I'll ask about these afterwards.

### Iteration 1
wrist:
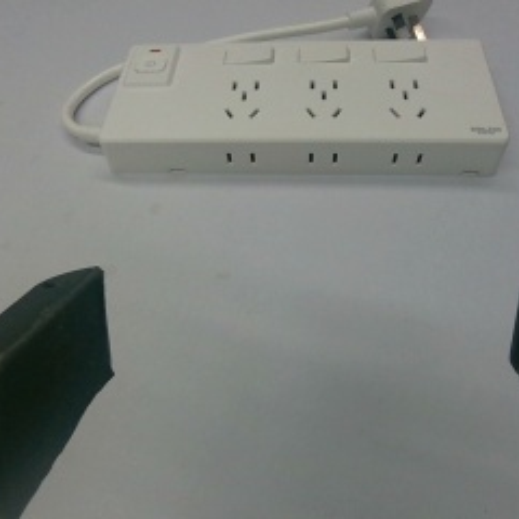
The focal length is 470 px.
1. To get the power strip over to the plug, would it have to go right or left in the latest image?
right

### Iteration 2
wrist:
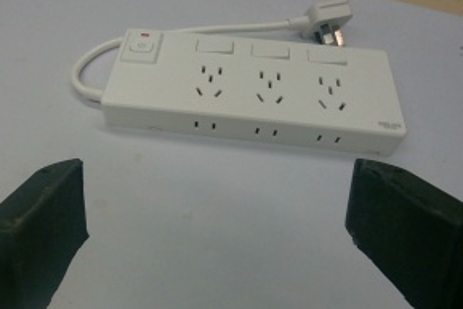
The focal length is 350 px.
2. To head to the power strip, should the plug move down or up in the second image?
down
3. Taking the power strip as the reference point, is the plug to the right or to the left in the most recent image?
right
